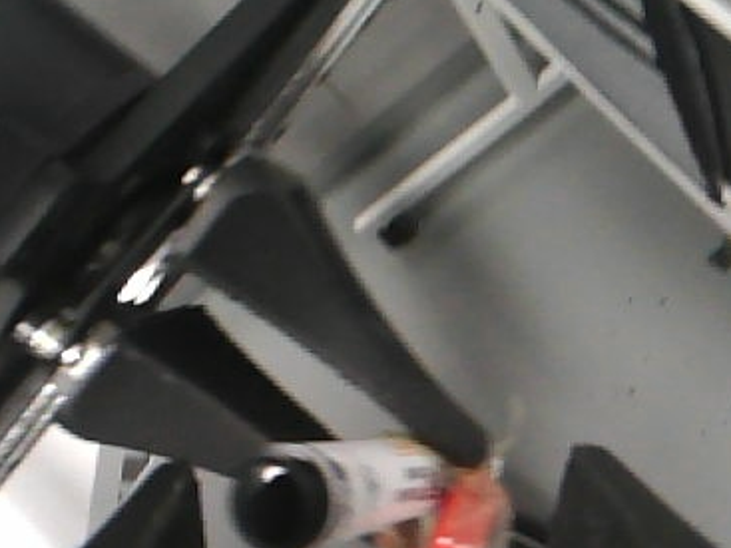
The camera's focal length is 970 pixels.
Q: please estimate depth for the surface at (x=686, y=120)
(Unit: cm) Tell me briefly.
A: Roughly 62.7cm from the viewpoint.
Q: So how far away from us is the surface at (x=682, y=459) in this picture? (Unit: cm) Tell me briefly.
A: About 109.0cm.
Q: Could you estimate how far the surface at (x=696, y=230) is from the camera? (Unit: cm) Tell me briefly.
A: I'd say 118.7cm.
Q: Along the viewing direction, how far away is the surface at (x=341, y=16)? (Unit: cm) Tell me briefly.
A: 19.5cm or so.
